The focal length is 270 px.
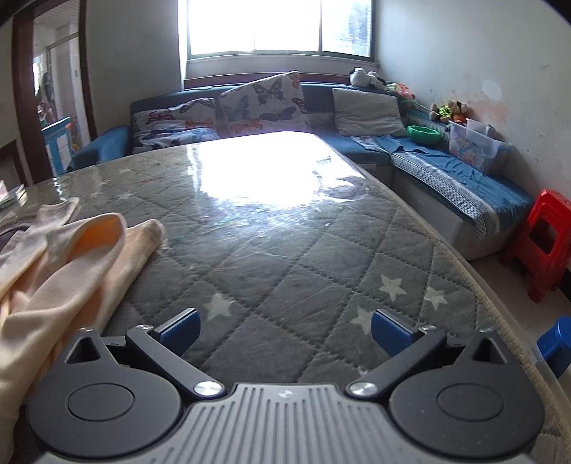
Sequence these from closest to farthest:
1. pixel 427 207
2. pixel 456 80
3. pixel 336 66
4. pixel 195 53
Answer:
pixel 427 207
pixel 456 80
pixel 195 53
pixel 336 66

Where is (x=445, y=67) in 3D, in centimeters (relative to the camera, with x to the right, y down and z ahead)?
(138.6, -155.3, 159.4)

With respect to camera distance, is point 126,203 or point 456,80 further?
point 456,80

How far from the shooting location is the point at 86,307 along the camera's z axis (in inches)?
5.98

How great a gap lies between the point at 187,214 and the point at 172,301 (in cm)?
13.0

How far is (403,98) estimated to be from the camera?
6.602ft

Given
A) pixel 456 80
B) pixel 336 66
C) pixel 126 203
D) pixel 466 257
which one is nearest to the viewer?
pixel 126 203

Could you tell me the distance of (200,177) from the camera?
1.214 feet

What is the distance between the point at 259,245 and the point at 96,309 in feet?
0.500

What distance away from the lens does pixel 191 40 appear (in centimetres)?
201.6

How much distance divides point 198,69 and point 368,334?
284.1 centimetres

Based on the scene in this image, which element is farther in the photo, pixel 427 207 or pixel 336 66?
pixel 336 66

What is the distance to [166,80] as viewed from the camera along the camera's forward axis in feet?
5.427

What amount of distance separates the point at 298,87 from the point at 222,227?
6.282 feet

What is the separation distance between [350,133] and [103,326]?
6.752 ft

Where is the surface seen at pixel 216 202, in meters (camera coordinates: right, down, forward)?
(-0.082, -0.054, 0.310)

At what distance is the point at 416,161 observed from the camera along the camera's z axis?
142.0 cm

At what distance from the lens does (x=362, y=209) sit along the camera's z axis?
0.299 metres

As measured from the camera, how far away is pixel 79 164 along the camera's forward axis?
107.3cm

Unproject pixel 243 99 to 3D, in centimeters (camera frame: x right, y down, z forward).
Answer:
(-30.2, -106.9, 170.7)

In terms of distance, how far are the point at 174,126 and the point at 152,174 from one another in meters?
1.512

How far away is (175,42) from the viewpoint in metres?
1.481

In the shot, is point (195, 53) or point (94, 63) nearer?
point (94, 63)
